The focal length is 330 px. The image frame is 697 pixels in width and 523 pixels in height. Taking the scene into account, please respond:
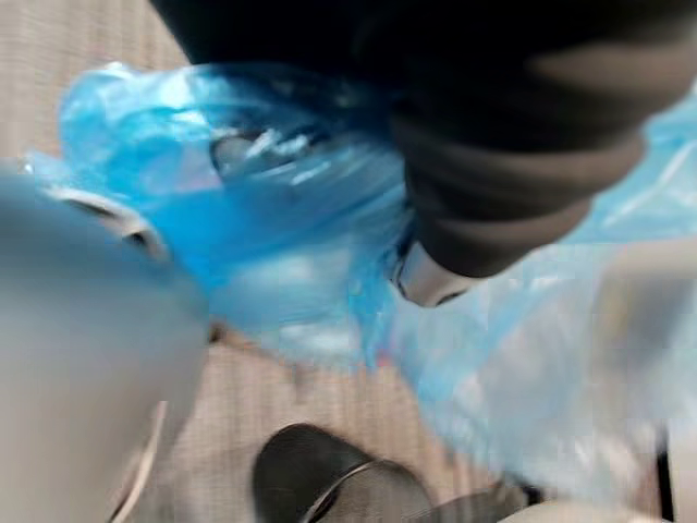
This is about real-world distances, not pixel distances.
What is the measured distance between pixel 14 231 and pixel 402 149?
0.279 ft

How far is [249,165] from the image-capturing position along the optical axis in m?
0.08

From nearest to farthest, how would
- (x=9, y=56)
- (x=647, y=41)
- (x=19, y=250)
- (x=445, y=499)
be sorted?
(x=647, y=41)
(x=19, y=250)
(x=9, y=56)
(x=445, y=499)

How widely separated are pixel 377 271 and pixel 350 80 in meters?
0.06

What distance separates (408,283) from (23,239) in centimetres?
9.6

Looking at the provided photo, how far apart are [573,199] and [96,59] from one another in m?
0.68

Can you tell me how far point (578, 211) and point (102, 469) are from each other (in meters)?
0.12

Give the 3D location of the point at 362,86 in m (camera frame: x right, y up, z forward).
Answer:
(0.001, 0.040, 0.073)

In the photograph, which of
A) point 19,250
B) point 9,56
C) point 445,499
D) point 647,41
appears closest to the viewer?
point 647,41

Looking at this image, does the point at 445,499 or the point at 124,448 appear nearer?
the point at 124,448

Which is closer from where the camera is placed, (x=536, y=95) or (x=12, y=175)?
(x=536, y=95)

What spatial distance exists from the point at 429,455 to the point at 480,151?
2.762ft

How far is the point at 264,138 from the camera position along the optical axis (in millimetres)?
78

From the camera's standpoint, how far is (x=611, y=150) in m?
0.05

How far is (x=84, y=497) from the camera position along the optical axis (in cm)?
7.5

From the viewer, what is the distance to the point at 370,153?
8.1 cm

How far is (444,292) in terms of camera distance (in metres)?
0.10

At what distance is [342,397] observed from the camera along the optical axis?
65.7 cm

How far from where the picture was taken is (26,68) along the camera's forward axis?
1.459ft

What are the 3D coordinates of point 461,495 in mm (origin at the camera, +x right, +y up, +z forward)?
(249, -540, 793)

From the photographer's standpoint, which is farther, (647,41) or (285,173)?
(285,173)

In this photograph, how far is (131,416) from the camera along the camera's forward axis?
8.5 cm

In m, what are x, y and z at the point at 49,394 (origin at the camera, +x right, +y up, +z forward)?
(-0.067, -0.027, 0.071)
